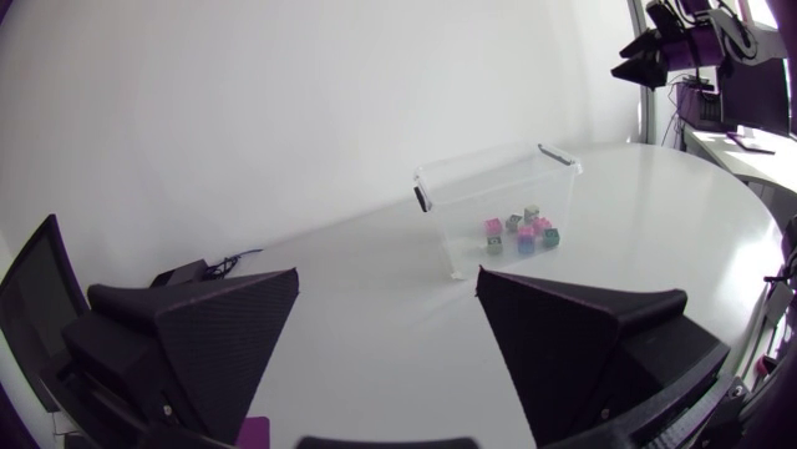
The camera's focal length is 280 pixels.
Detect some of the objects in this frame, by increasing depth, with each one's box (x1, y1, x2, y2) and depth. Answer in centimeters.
1. pink cube: [484, 218, 503, 236], 43.3 cm
2. green cube: [487, 236, 503, 256], 45.7 cm
3. green cube: [543, 228, 560, 247], 46.6 cm
4. blue cube: [518, 237, 535, 254], 46.7 cm
5. clear plastic box: [415, 142, 583, 279], 58.0 cm

